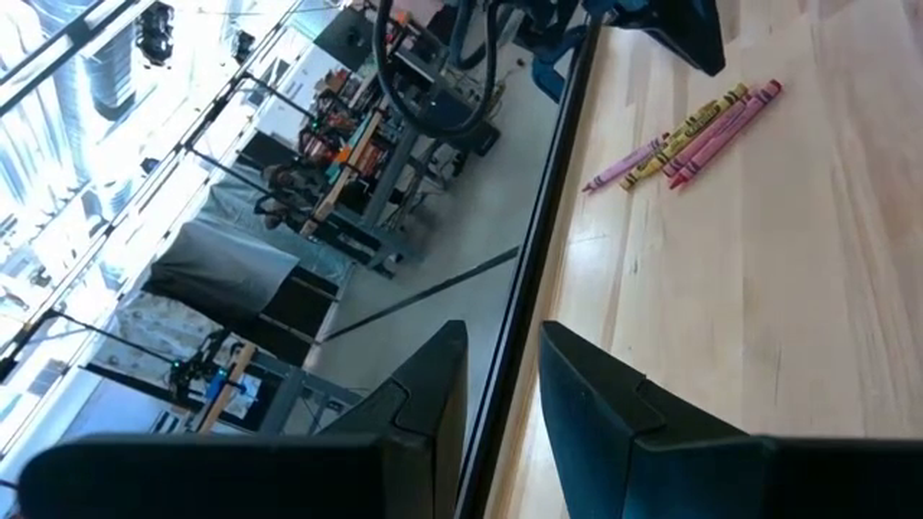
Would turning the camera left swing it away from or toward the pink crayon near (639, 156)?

away from

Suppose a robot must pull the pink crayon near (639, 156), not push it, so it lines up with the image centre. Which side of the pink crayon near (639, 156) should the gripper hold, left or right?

left

